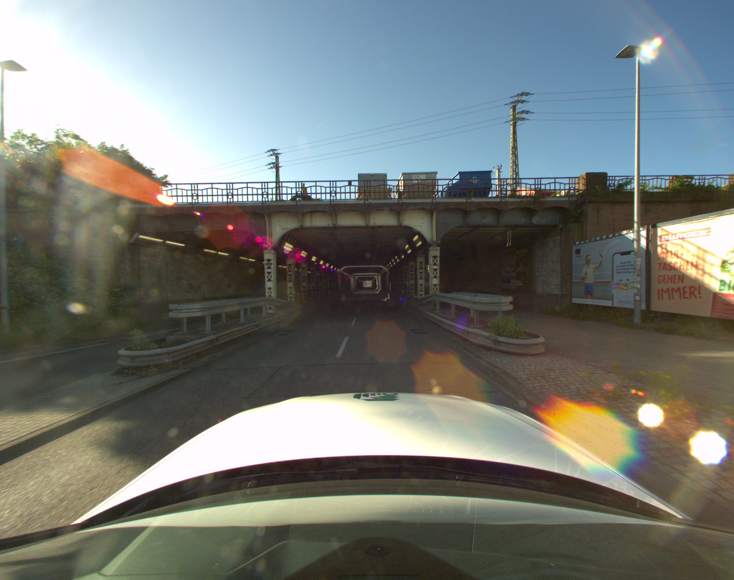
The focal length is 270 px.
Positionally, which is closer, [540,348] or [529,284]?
[540,348]

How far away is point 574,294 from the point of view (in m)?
12.3

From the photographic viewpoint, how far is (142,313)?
502 inches

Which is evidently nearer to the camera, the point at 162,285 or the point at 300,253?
the point at 162,285

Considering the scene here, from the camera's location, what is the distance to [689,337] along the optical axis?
704 centimetres

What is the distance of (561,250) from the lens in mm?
13053

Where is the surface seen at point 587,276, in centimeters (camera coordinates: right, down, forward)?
(903, -50, 1153)

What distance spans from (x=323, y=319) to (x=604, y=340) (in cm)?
1191

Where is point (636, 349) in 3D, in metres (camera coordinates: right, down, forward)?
(5.75, 1.30, 5.97)

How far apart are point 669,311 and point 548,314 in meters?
5.19

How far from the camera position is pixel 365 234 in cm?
1532

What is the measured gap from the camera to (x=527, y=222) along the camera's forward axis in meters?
13.2

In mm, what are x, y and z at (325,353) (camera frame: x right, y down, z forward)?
(-1180, 1635, 6970)

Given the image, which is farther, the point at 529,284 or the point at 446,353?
the point at 529,284

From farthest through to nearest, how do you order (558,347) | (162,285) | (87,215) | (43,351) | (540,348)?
(162,285) → (87,215) → (43,351) → (558,347) → (540,348)

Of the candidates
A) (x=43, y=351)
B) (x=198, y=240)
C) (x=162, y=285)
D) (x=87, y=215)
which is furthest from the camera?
(x=198, y=240)

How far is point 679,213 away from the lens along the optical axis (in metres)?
12.6

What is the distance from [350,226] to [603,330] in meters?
10.3

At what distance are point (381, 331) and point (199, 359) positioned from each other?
592cm

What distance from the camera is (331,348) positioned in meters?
7.42

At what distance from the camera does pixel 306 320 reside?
15.4 meters

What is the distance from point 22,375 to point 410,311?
50.5 ft

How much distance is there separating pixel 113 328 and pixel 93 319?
0.81 meters
